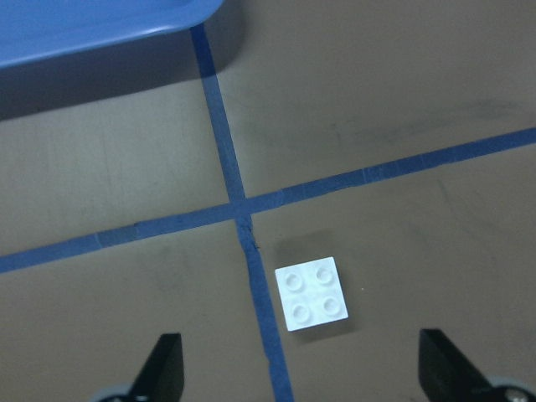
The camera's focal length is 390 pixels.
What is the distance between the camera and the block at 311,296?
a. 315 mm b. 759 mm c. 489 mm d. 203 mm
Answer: d.
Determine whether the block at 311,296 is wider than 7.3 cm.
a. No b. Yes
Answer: a.
